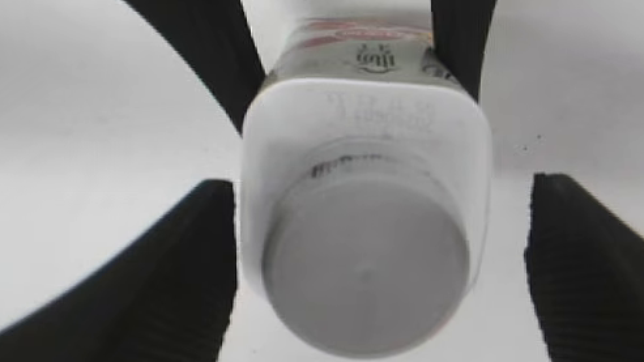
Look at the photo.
- finger alignment to the cap (centimeters; count right and up as positive): -0.4, -0.3
- viewer distance to the cap (centimeters): 11.4
